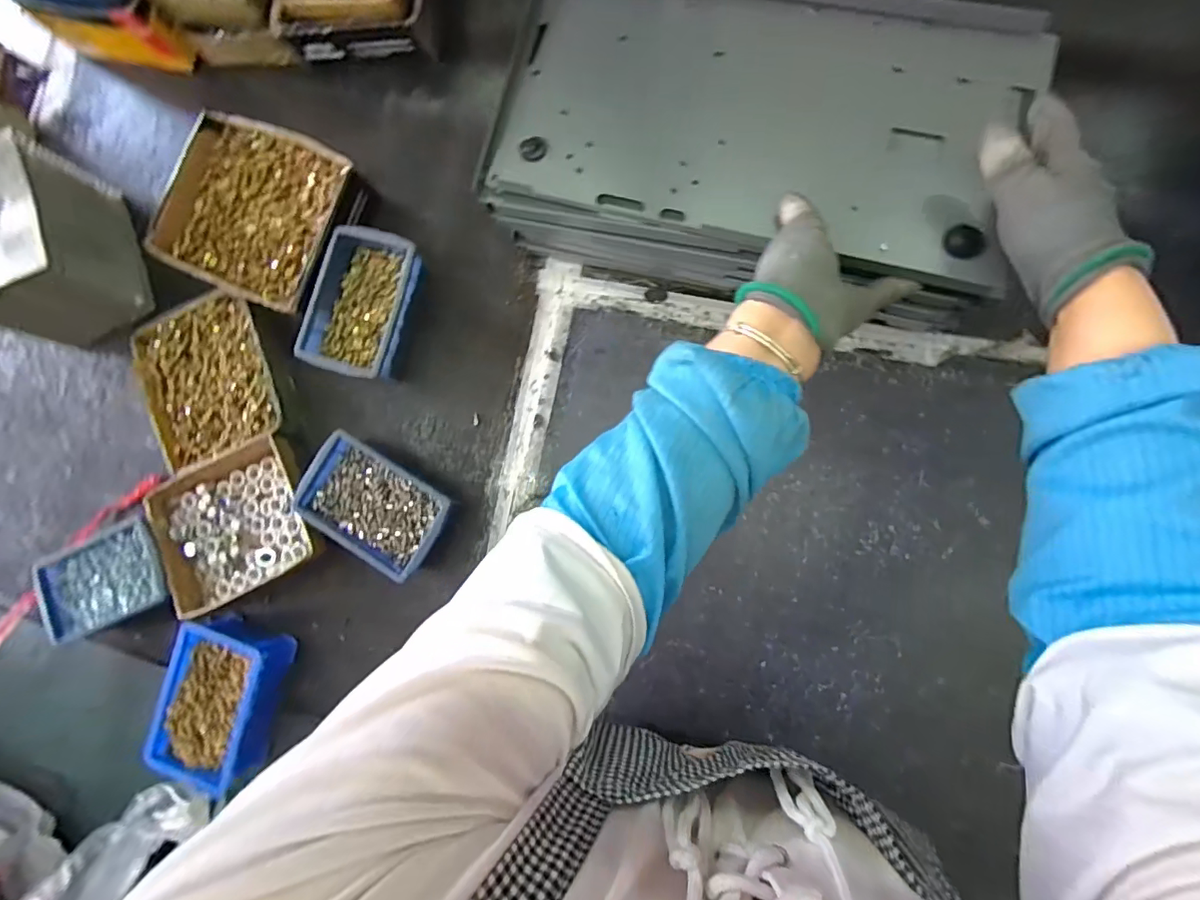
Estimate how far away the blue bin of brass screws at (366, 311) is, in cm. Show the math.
Edges: (382, 230), (340, 374)
True span: about 15.5 cm
Apparent span = sqrt((382 - 340)^2 + (374 - 230)^2) = 150 px
Focal length: about 520 px
Depth = focal length * true span / apparent span = 520 * 15.5 / 150 = 53.7 cm
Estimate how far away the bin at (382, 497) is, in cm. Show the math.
Edges: (310, 463), (432, 545)
True span: about 14.9 cm
Apparent span = sqrt((432 - 310)^2 + (545 - 463)^2) = 147 px
Depth = focal length * true span / apparent span = 520 * 14.9 / 147 = 52.7 cm
